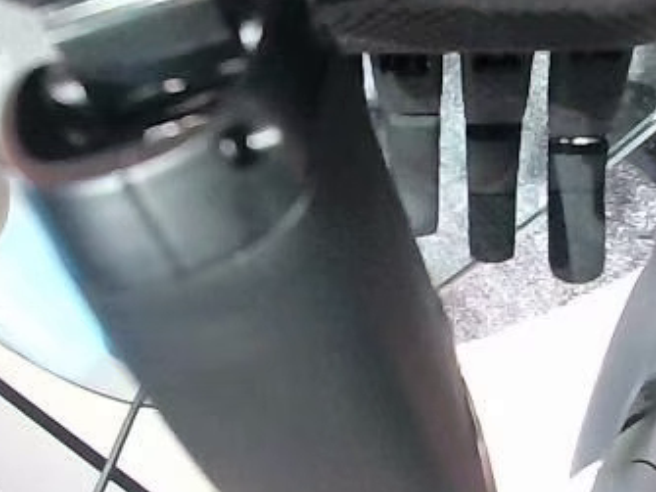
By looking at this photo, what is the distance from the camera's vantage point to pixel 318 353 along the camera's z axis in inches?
2.37

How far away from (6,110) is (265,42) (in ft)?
0.075

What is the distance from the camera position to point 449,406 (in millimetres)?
74

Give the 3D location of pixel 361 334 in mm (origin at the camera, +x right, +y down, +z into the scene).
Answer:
(3, 9, 62)

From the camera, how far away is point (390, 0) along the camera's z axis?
2.38 inches

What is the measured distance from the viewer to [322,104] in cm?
5.5

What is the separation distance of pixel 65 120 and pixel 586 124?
4.44 inches

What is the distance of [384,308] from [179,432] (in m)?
0.025

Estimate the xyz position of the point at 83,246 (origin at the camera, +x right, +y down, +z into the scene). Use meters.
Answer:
(-0.020, 0.000, 0.055)

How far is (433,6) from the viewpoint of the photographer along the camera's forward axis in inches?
2.40

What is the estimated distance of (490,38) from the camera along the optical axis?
6.9 cm

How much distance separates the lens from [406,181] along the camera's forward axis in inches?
5.83

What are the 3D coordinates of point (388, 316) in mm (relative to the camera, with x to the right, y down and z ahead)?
(6, 7, 63)

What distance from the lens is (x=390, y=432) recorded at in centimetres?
6.8

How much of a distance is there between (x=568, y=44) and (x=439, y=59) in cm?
5.7

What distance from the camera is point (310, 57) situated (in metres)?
0.055
